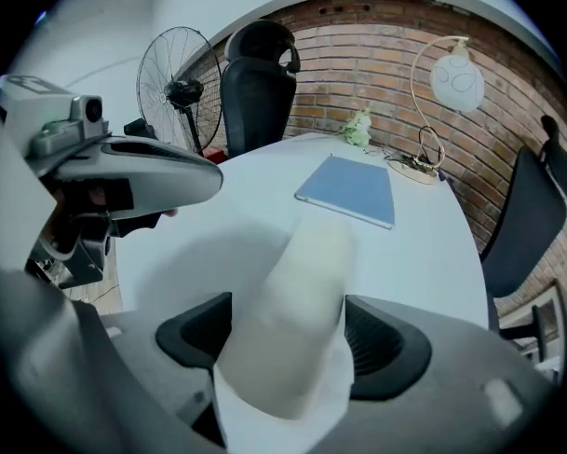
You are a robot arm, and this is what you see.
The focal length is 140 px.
What's the camera's distance to the point at (341, 106), in mm? Use a full sentence. The point at (341, 106) appears at a camera distance of 505 mm.
How far is the point at (303, 172) from where the picture was taken, in mm? Use a full sentence. The picture puts the point at (303, 172) at a depth of 288 mm.
what is distance of the point at (330, 168) to the camera
[mm] Use a full sentence. Measured from the camera, the point at (330, 168) is 291 mm away.
how far away is the point at (278, 255) from the camera in this shot
[mm] Use a full sentence. From the viewpoint of this photo, the point at (278, 255) is 152 mm away.
What's farther from the viewpoint: the point at (172, 255) or the point at (347, 142)? Use a full sentence. Between the point at (347, 142) and the point at (172, 255), the one that lies farther from the camera is the point at (347, 142).
